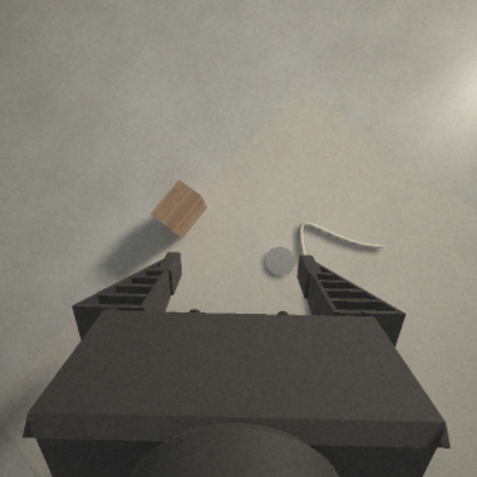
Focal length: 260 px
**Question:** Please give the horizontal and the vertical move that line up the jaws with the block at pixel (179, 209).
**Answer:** 0.047 meters to the left, then 0.020 meters up

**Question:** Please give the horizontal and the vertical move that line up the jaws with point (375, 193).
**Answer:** 0.120 meters to the right, then 0.024 meters up

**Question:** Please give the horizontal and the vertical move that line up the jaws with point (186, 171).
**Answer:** 0.051 meters to the left, then 0.041 meters up

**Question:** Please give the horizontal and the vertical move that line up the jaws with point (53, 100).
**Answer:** 0.192 meters to the left, then 0.104 meters up

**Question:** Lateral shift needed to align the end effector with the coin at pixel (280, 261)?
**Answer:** 0.034 meters to the right

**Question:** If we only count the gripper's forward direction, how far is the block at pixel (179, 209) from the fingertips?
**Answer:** 0.050 meters

